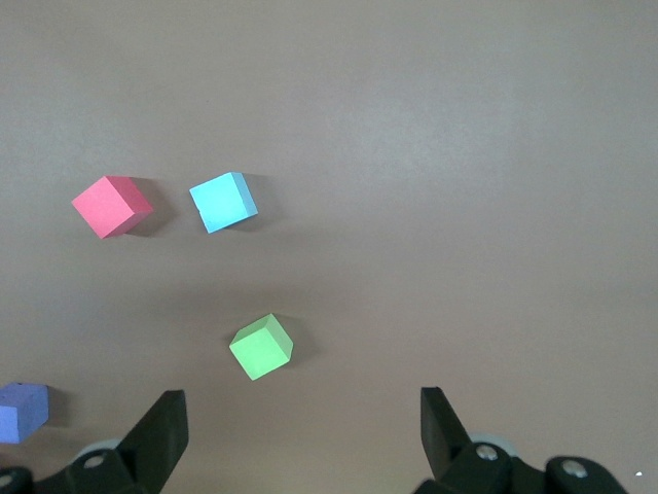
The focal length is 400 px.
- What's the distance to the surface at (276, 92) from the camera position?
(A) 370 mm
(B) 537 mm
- B
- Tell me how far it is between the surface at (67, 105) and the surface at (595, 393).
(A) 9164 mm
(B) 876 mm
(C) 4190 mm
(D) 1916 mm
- B
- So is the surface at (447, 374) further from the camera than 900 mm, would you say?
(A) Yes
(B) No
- B
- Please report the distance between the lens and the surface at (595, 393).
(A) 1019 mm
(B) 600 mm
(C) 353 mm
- B
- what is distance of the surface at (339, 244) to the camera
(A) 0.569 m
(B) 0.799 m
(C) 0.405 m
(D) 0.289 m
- A
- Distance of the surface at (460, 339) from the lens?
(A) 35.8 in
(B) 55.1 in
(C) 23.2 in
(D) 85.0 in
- C
